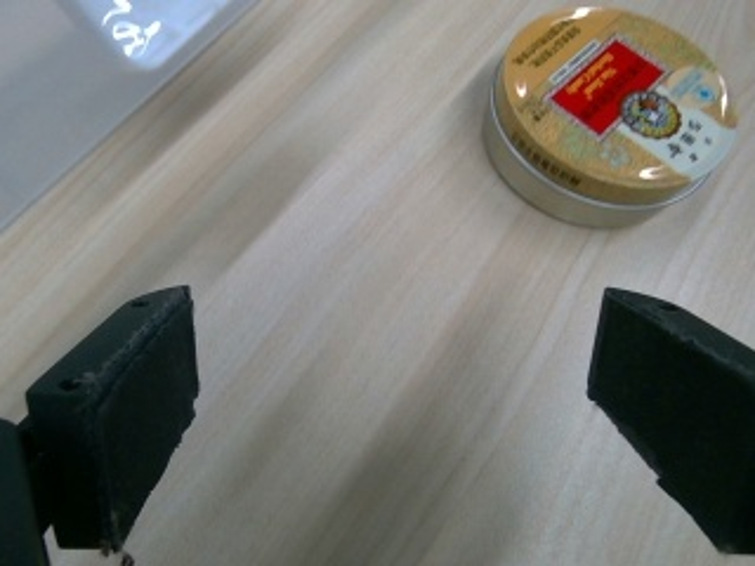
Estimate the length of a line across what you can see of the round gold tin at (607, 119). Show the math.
Real size ~ 6.5 cm
Edge pixels: (501, 66), (710, 171)
Size in pixels = sqrt((710 - 501)**2 + (171 - 66)**2) = 234 px
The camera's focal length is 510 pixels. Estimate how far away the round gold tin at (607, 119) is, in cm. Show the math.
Depth = focal length * real size / size in pixels = 510 * 6.5 / 234 = 14.2 cm
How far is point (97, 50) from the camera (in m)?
0.18
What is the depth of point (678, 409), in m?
0.07
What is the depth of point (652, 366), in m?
0.08
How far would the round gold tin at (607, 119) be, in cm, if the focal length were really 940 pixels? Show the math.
Depth = focal length * real size / size in pixels = 940 * 6.5 / 234 = 26.1 cm
